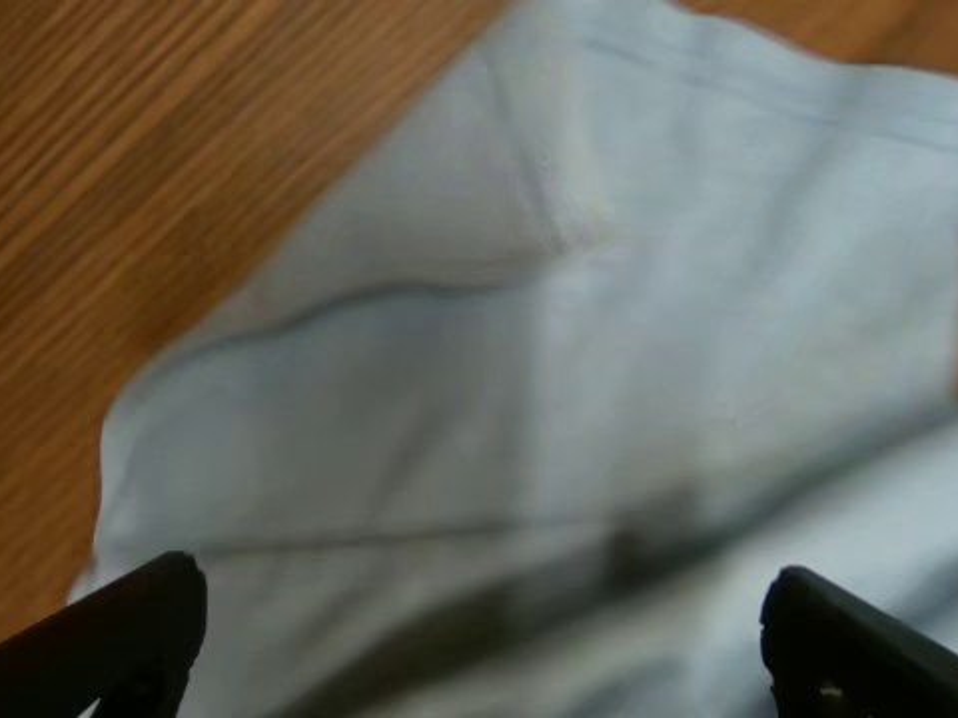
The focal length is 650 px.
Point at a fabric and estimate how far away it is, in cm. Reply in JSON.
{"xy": [603, 316], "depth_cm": 17.8}
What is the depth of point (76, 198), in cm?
16.6
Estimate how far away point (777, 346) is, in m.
0.182
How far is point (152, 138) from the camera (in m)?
0.166
